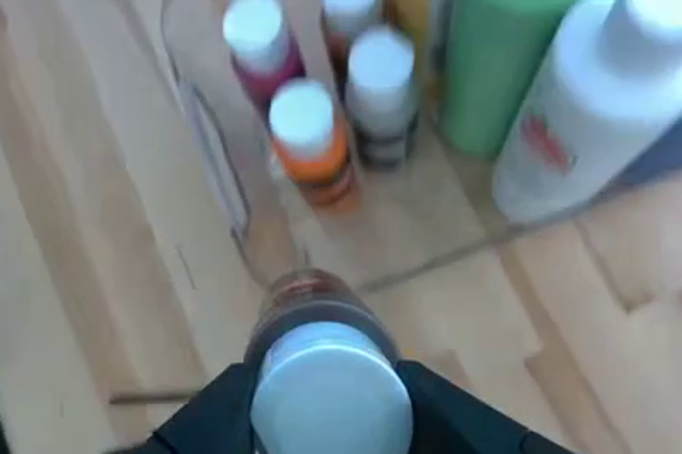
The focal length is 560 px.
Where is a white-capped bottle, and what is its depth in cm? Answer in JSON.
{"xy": [627, 75], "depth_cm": 16.9}
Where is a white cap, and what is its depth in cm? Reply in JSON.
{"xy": [332, 403], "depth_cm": 9.1}
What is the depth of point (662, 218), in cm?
29.5
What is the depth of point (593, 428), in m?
0.290
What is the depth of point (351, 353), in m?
0.090
